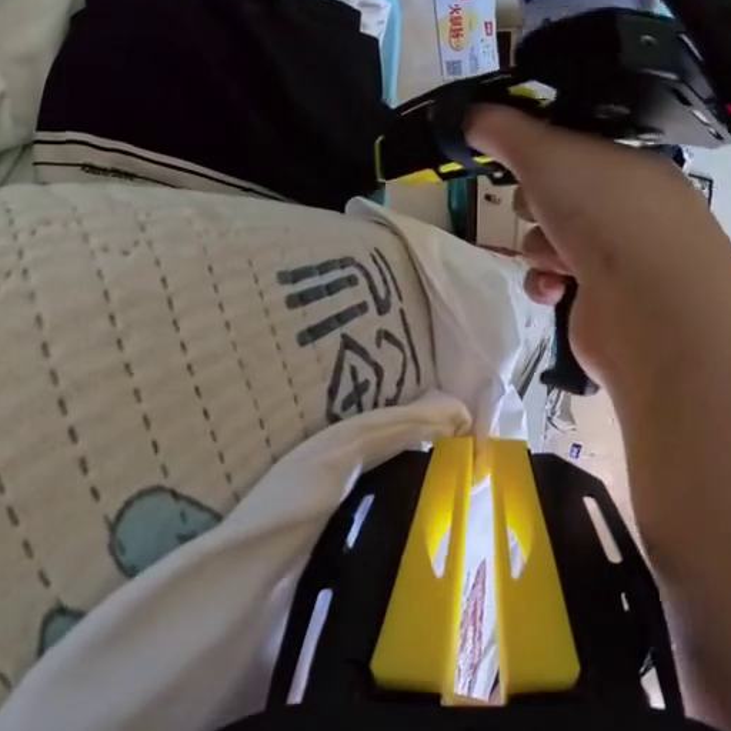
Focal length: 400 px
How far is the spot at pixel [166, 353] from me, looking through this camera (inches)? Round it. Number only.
4

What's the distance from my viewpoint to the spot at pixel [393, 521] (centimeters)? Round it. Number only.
9

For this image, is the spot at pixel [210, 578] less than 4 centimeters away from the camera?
Nope.

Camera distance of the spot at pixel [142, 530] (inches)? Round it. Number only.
3

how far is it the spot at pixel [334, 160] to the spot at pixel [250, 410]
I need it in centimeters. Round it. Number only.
44

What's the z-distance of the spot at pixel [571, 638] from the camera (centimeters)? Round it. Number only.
5

